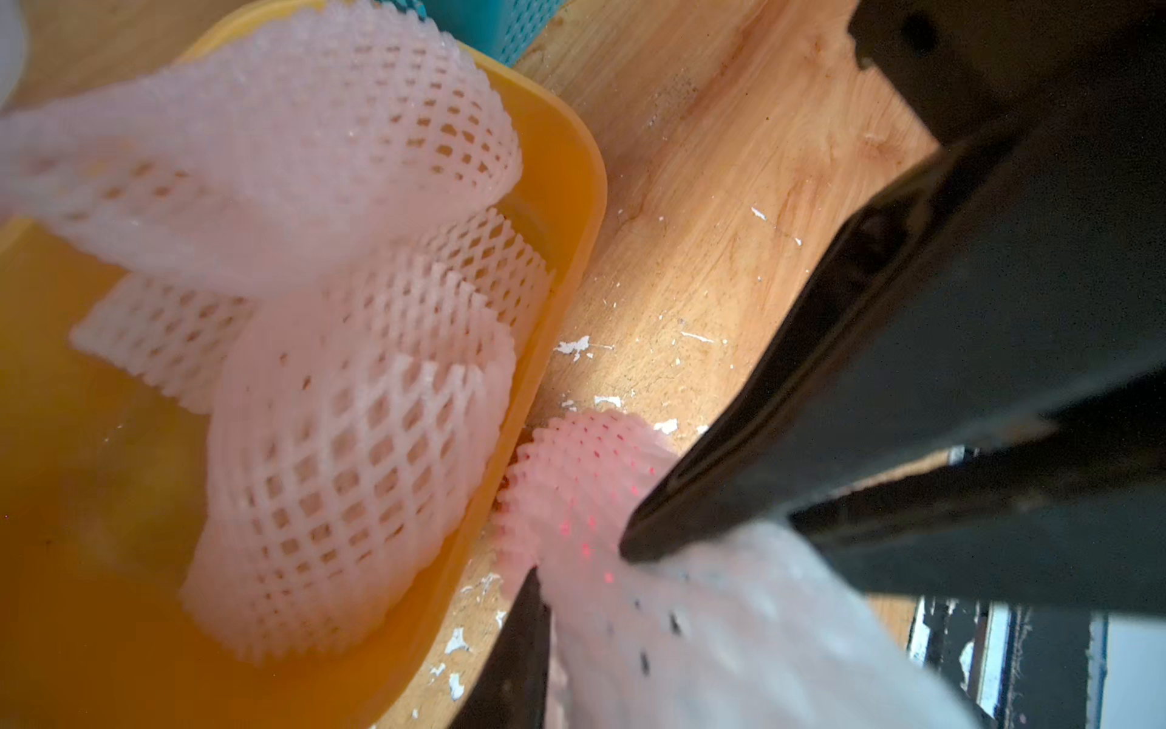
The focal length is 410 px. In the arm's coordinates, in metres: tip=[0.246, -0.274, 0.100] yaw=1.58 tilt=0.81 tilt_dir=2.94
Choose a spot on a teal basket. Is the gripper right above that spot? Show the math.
Teal basket: pixel (500, 26)
Going straight down, the gripper lands at: (546, 544)
Gap right in the picture ≈ -0.034 m
Gap up in the picture ≈ 0.223 m
Picture right, in the arm's axes = (cos(yaw), sin(yaw)) = (cos(1.58), sin(1.58)) = (-0.009, 1.000)
Picture up, in the arm's axes = (-sin(yaw), cos(yaw)) = (-1.000, -0.009)
Move = gap right × picture right + gap up × picture up = -0.034 × (-0.009, 1.000) + 0.223 × (-1.000, -0.009) = (-0.223, -0.036) m
Target = tip + move = (0.246, -0.274) + (-0.223, -0.036) = (0.023, -0.310) m
Length of the move = √((-0.223)² + (-0.036)²) = 0.226 m
Lined up (within 0.02 m)? 0.226 ≥ 0.02, so no
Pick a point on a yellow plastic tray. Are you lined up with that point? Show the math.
Yellow plastic tray: pixel (135, 438)
Going straight down, the gripper lands at: (546, 544)
Gap right in the picture ≈ -0.153 m
Gap up in the picture ≈ 0.037 m
Picture right, in the arm's axes = (cos(yaw), sin(yaw)) = (cos(1.58), sin(1.58)) = (-0.009, 1.000)
Picture up, in the arm's axes = (-sin(yaw), cos(yaw)) = (-1.000, -0.009)
Move = gap right × picture right + gap up × picture up = -0.153 × (-0.009, 1.000) + 0.037 × (-1.000, -0.009) = (-0.036, -0.153) m
Target = tip + move = (0.246, -0.274) + (-0.036, -0.153) = (0.210, -0.427) m
Length of the move = √((-0.036)² + (-0.153)²) = 0.157 m
Lined up (within 0.02 m)? 0.157 ≥ 0.02, so no
